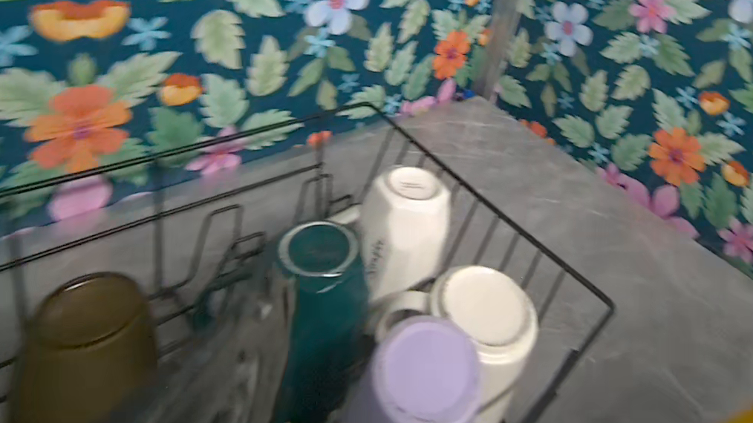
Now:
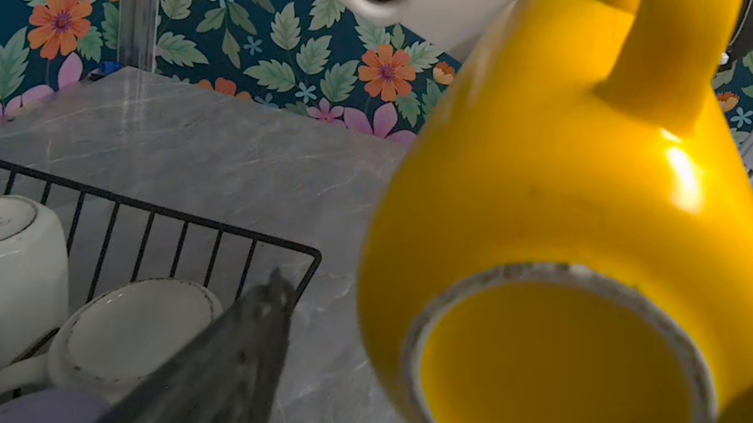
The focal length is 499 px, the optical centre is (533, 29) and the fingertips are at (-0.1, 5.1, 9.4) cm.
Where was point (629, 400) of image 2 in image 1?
out of view
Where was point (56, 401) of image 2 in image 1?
[453, 335]
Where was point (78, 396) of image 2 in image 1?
[461, 337]
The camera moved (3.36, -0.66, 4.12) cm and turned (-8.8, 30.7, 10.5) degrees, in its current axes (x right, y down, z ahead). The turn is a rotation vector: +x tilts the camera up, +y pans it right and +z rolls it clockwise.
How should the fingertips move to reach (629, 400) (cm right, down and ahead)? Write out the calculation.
Match in image 1: out of view, so can't triangulate
Depth by eye ~ 7.7 cm
Right of the camera ~ 1.5 cm
Down from the camera ~ 5.4 cm
Offset = (right, down, depth) - fingertips = (1.5, 5.4, 7.7) - (-0.1, 5.1, 9.4) = (1.6, 0.3, -1.7) cm
If I closed now, would that point be between the fingertips? yes
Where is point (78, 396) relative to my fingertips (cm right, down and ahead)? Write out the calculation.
Match in image 1: (461, 337)
Lens distortion: small
Corrected for the turn = (461, 337) rotated by (8.8, -30.7, -10.5) degrees = (222, 326)
Shift in x = 222 - 78 = 144 px
Pixels from centre = 222 - 533 = -311 px
Depth = (focal length * move right - pixels from centre * move ahead) / shift = (499 * 3.36 - (-311) * 4.12) / 144 = (1676.64 - (-1281.32)) / 144 = 2957.96 / 144 = 20.5 cm
Right of the camera ~ -18.7 cm
Down from the camera ~ 14.2 cm
Offset = (right, down, depth) - fingertips = (-18.7, 14.2, 20.5) - (-0.1, 5.1, 9.4) = (-18.6, 9.1, 11.1) cm
If I closed now, would that point be between the fingertips? no
